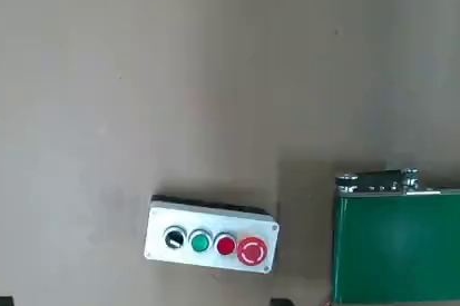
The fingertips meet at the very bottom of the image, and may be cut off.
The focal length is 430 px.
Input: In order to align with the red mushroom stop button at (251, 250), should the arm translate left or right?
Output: right
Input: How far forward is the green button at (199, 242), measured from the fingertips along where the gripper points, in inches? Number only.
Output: 15.3
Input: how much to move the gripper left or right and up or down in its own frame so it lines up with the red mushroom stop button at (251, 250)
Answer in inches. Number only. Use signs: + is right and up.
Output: [4.2, -4.2]
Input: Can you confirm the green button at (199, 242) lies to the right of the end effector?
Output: yes
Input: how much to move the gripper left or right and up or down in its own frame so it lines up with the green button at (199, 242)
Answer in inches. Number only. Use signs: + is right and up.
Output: [1.7, -3.8]
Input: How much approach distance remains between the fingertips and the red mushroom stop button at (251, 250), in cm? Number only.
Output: 38.4
